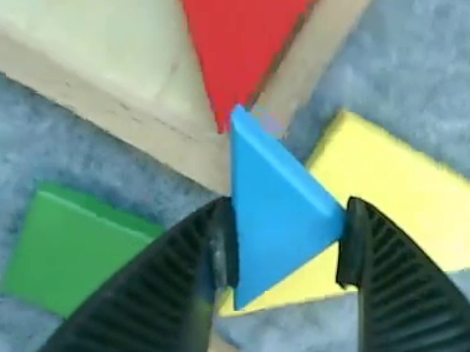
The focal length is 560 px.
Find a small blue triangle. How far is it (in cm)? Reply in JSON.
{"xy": [267, 174], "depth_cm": 11.3}
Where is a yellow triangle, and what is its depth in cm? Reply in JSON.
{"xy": [434, 199], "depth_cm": 14.1}
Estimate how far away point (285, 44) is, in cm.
13.2
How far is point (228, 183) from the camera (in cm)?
14.3
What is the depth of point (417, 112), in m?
0.144
